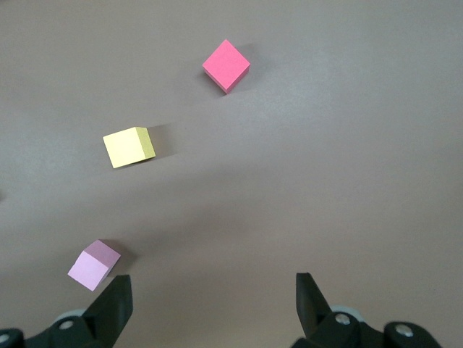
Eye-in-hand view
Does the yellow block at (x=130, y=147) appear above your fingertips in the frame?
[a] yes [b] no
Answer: a
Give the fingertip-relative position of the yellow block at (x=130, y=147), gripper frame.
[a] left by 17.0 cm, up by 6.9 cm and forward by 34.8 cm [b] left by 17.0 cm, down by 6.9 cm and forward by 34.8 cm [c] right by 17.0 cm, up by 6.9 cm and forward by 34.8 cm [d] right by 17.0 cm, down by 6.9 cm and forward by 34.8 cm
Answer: a
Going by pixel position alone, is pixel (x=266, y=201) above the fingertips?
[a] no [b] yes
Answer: b
